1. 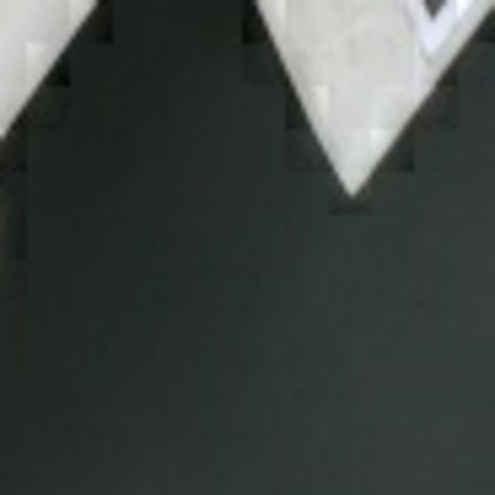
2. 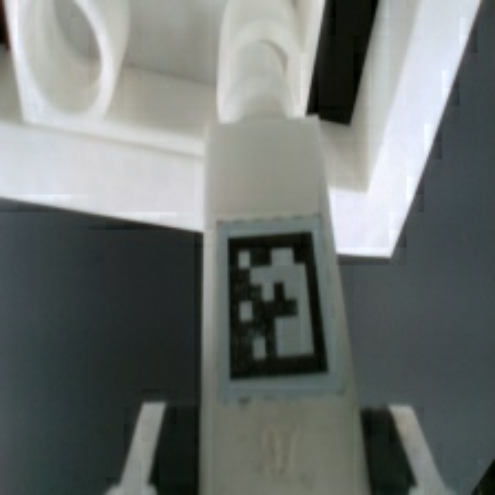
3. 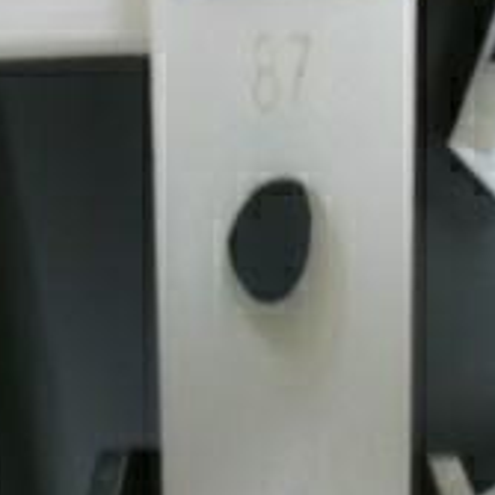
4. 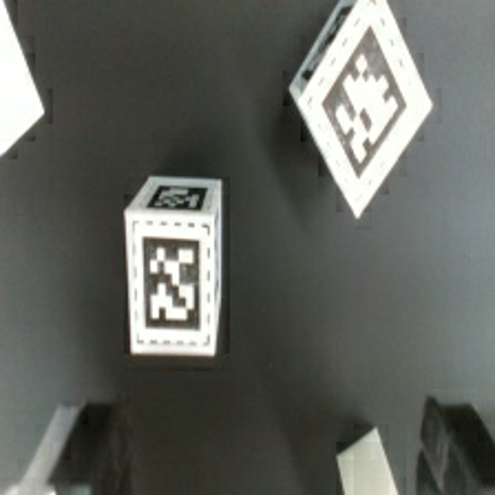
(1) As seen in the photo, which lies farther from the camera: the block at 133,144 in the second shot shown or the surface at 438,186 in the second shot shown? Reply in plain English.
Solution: Of the two, the block at 133,144 in the second shot shown and the surface at 438,186 in the second shot shown, the farther is the surface at 438,186 in the second shot shown.
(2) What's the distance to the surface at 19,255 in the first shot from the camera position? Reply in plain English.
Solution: The picture puts the surface at 19,255 in the first shot at a depth of 16.1 cm.
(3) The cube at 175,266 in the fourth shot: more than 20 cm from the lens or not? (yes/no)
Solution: No.
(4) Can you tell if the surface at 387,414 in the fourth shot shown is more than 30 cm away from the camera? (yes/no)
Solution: No.
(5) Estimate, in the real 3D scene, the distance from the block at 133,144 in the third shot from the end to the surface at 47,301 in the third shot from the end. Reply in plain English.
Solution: The straight-line distance between the block at 133,144 in the third shot from the end and the surface at 47,301 in the third shot from the end is 10.5 cm.
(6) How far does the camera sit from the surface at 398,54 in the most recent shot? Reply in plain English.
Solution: From the lens, the surface at 398,54 in the most recent shot is about 11.1 cm away.
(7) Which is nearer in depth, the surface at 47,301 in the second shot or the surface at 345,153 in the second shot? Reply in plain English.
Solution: Weighing the surface at 47,301 in the second shot against the surface at 345,153 in the second shot for camera distance, the nearer is the surface at 345,153 in the second shot.
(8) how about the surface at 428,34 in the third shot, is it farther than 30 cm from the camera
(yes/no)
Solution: No.
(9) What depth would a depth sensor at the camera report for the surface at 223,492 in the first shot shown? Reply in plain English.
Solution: The estimated depth of the surface at 223,492 in the first shot shown from the camera is 17.8 cm.
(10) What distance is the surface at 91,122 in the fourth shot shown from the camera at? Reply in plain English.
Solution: From the lens, the surface at 91,122 in the fourth shot shown is about 14.5 cm away.
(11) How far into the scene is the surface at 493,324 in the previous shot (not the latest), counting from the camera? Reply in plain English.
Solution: The camera sees the surface at 493,324 in the previous shot (not the latest) at a depth of 18.9 cm.
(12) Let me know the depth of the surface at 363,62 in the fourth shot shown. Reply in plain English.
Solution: The scene depth at the surface at 363,62 in the fourth shot shown is 11.2 cm.
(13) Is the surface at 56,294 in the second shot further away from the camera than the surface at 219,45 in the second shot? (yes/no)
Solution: Yes.
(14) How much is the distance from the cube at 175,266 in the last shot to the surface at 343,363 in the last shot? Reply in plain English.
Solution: The distance from the cube at 175,266 in the last shot to the surface at 343,363 in the last shot is 8.5 cm.
